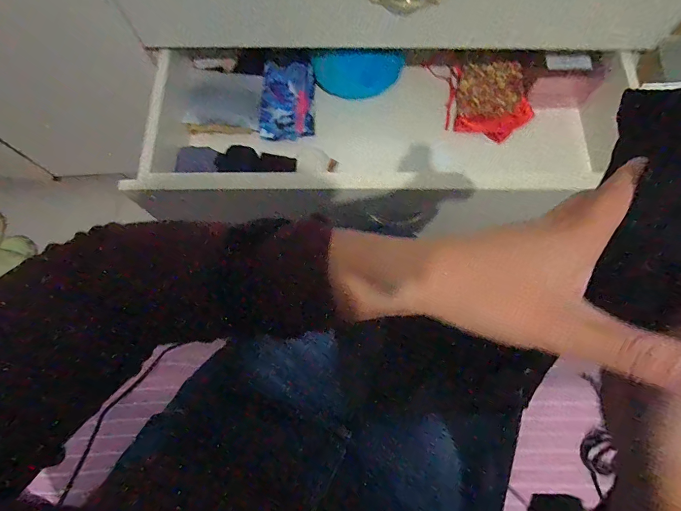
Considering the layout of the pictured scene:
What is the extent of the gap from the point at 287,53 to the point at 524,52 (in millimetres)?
472

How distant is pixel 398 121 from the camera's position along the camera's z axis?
30.44 inches

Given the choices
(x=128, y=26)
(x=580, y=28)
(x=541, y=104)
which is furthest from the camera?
(x=541, y=104)

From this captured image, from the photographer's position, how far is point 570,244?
166 millimetres

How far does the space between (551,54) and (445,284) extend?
0.749 m

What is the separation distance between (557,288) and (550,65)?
28.92 inches

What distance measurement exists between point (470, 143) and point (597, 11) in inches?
11.38

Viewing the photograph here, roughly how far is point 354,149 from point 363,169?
5.5cm

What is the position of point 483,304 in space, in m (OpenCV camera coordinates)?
(0.067, 0.023, 0.169)

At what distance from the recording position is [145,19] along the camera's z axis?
60.0cm

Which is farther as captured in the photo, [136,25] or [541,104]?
[541,104]

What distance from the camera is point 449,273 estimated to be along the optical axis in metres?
0.169

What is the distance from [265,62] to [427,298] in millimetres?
734

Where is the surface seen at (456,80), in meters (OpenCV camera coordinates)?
(0.245, -0.369, 0.759)

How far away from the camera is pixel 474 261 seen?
0.168 metres

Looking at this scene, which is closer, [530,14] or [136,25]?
[136,25]

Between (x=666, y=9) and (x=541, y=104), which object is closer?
(x=666, y=9)

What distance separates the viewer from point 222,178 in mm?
583

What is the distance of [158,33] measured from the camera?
63.1 centimetres

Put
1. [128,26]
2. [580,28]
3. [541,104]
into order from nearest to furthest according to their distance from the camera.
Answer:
[128,26], [580,28], [541,104]

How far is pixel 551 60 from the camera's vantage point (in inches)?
27.45

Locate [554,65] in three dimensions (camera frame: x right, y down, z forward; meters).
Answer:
(0.415, -0.368, 0.698)

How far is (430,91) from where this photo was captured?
76.2 centimetres
